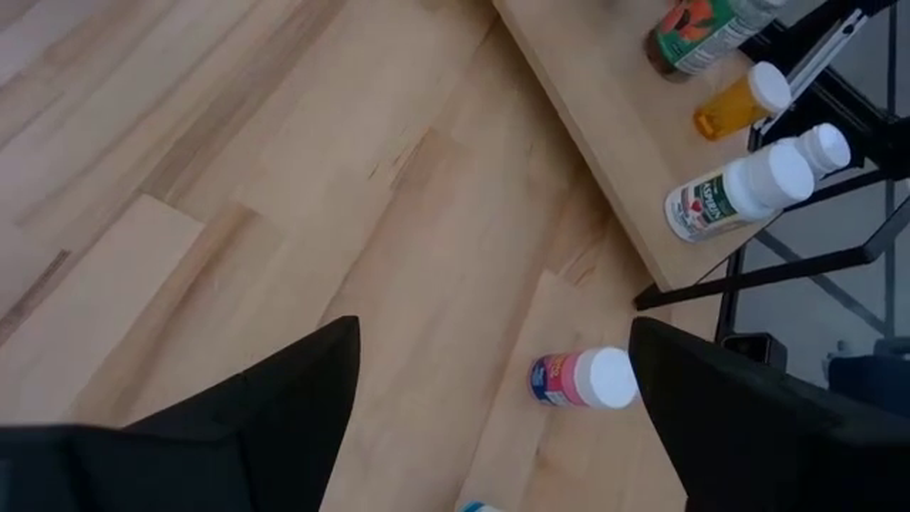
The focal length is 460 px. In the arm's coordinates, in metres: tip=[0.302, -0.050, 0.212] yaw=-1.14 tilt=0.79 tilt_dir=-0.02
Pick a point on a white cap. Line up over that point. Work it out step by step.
White cap: at (769, 84)
Going straight down, the gripper lands at: (338, 396)
Error right in the picture ≈ 0.320 m
Error up in the picture ≈ 0.256 m
Picture right, in the arm's axes = (cos(yaw), sin(yaw)) = (cos(-1.14), sin(-1.14)) = (0.418, -0.909)
Picture up, in the arm's axes = (-sin(yaw), cos(yaw)) = (0.909, 0.418)
Move = error right × picture right + error up × picture up = 0.320 × (0.418, -0.909) + 0.256 × (0.909, 0.418) = (0.366, -0.184) m
Target = tip + move = (0.302, -0.050) + (0.366, -0.184) = (0.668, -0.234) m
Length of the move = √(0.366² + (-0.184)²) = 0.410 m
Already lined up (within 0.02 m)? 0.410 ≥ 0.02, so no
